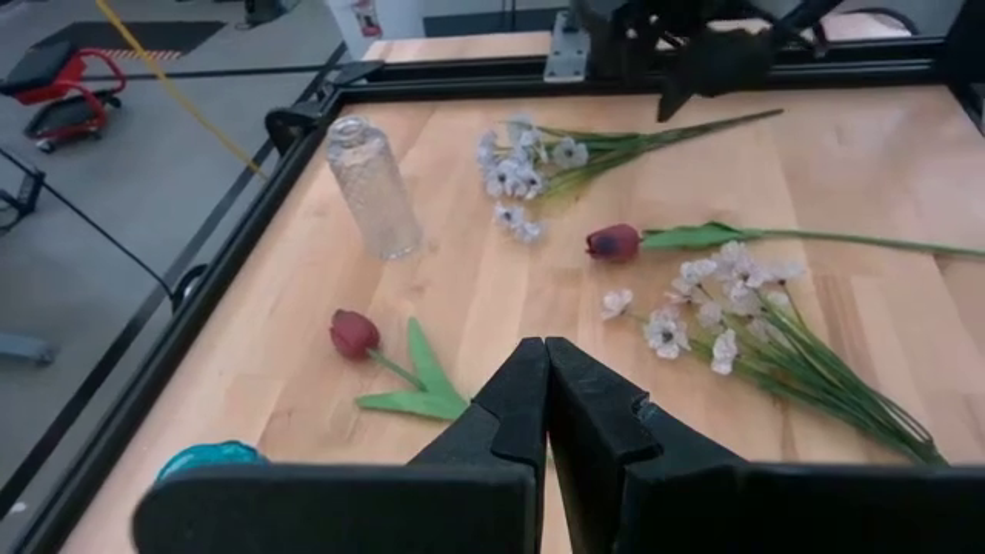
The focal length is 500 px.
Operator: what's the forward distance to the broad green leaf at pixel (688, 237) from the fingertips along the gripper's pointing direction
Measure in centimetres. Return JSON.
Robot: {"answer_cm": 32.0}
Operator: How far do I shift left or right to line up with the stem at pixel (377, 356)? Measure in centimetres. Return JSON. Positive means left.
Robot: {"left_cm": 10.9}
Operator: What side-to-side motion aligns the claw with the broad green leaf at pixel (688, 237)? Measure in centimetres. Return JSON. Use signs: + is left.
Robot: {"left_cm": -15.4}
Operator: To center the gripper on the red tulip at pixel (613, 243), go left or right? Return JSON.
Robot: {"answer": "right"}
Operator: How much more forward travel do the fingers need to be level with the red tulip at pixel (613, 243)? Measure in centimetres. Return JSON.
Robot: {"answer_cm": 31.4}
